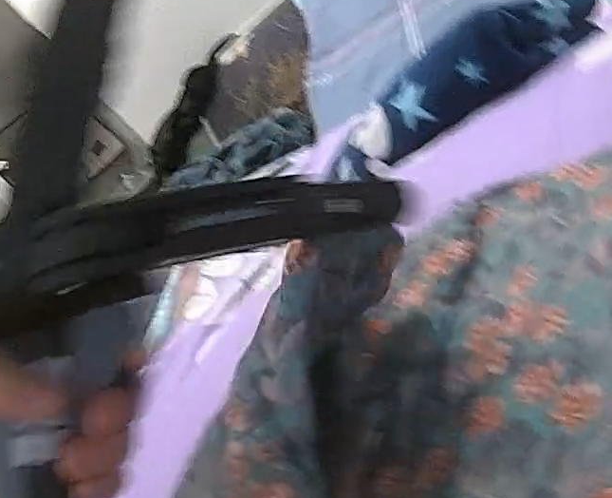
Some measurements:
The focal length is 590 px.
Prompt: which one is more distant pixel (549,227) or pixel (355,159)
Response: pixel (355,159)

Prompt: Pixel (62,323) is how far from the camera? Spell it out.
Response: sixteen centimetres

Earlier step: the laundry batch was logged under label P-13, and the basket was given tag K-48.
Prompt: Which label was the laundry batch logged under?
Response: P-13

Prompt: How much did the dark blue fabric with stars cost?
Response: Can't tell from the photo

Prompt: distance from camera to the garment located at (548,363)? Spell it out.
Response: nineteen centimetres

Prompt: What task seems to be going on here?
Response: Handling or sorting fabric items, possibly laundry

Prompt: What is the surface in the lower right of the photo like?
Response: It is a grey-green fabric with an orange floral pattern.

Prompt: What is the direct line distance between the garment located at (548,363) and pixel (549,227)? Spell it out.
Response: nine centimetres

